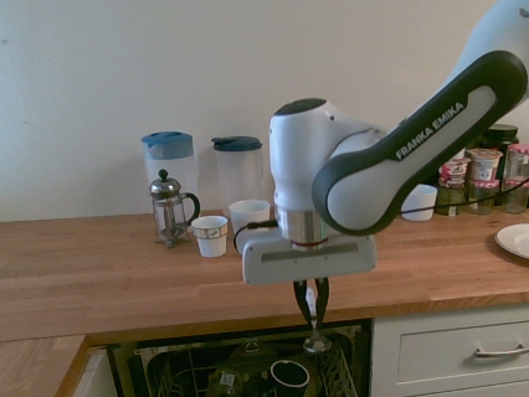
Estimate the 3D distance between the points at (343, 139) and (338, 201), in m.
0.12
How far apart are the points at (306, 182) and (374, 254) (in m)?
0.16
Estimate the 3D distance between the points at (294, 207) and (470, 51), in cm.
27.7
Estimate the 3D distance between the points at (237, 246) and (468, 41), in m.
0.39
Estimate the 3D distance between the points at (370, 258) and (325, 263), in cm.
6.6
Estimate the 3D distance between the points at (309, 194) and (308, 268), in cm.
12.8
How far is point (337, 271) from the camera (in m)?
0.73
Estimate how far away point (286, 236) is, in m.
0.68
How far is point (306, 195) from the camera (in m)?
0.64
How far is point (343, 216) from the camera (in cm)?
54.4
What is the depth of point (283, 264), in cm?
71.4
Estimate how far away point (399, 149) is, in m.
0.51
